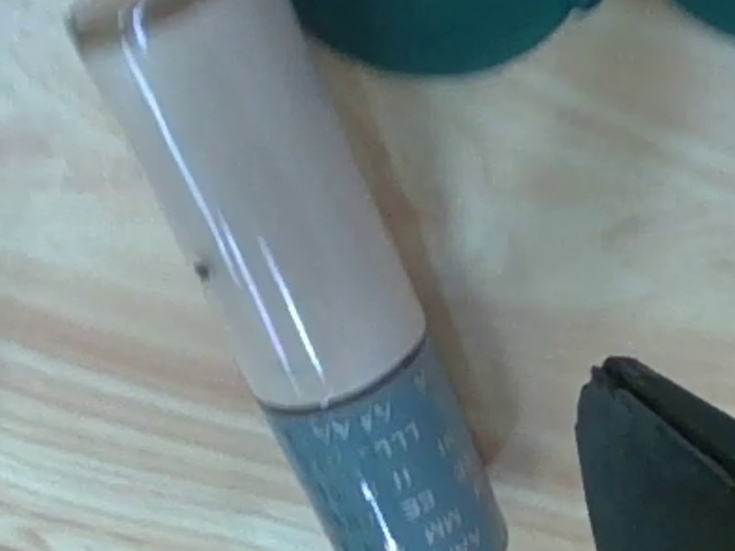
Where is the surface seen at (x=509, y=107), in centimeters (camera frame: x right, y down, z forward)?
(2.2, -2.7, 19.8)

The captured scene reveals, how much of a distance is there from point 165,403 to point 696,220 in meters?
0.102

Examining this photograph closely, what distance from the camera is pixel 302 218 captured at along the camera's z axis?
17.8 centimetres

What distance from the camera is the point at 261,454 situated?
0.234 m

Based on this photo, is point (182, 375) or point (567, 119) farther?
point (182, 375)

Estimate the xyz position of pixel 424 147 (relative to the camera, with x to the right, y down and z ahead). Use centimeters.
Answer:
(0.9, -2.1, 20.2)

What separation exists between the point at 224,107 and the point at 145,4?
18mm

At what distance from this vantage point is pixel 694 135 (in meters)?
0.199

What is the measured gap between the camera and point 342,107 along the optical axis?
200 mm

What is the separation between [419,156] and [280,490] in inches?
2.97

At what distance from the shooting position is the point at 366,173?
205 millimetres

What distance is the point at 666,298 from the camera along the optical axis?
0.213 m

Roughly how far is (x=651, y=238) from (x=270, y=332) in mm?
68

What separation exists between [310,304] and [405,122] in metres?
0.038

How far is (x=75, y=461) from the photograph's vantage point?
0.238m

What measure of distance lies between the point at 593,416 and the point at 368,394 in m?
0.051

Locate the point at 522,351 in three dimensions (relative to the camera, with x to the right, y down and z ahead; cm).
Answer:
(2.7, 1.3, 22.0)

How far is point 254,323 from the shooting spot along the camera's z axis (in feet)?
0.605

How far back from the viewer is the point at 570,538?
23.9cm

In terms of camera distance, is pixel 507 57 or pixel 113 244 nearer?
pixel 507 57

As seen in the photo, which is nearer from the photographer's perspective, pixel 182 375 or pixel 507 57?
pixel 507 57
